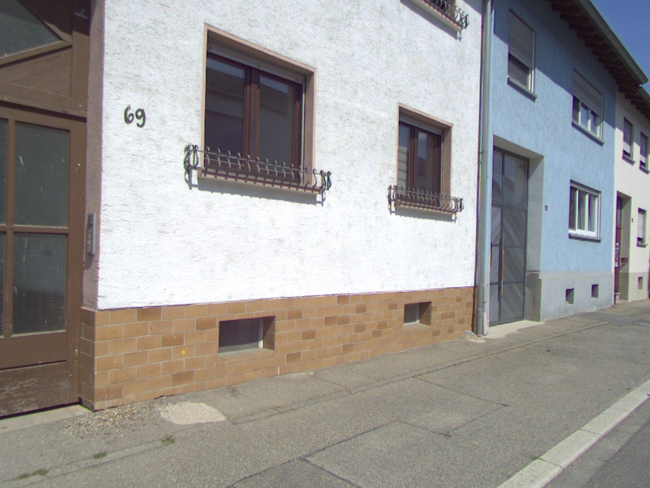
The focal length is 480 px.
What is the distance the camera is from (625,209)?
18252 mm

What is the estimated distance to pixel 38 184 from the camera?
12.2ft

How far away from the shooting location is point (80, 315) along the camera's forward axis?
395 centimetres

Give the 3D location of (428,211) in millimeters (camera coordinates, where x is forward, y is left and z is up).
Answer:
(7650, -1548, 462)

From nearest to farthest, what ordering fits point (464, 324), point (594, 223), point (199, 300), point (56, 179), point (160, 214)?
point (56, 179) → point (160, 214) → point (199, 300) → point (464, 324) → point (594, 223)

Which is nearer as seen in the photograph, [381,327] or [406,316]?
[381,327]

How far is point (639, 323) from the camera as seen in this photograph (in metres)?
11.8

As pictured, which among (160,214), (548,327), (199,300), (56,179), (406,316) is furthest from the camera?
(548,327)

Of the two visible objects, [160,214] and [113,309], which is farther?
[160,214]

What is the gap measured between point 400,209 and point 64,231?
15.0 feet

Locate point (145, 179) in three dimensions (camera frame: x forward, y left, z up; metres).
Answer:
(4.12, 1.58, 0.54)

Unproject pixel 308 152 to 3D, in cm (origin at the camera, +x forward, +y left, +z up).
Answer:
(579, 21, 103)

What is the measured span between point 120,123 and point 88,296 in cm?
144

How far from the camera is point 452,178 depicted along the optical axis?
823 cm

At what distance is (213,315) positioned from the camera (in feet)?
15.3

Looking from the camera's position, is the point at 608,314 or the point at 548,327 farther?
the point at 608,314

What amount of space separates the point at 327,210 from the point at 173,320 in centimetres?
241

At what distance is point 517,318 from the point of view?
11158 millimetres

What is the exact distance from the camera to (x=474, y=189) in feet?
28.9

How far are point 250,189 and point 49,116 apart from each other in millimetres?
1991

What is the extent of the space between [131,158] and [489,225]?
678 centimetres

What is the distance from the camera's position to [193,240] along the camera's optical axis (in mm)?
4504

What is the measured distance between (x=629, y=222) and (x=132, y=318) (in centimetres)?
1878
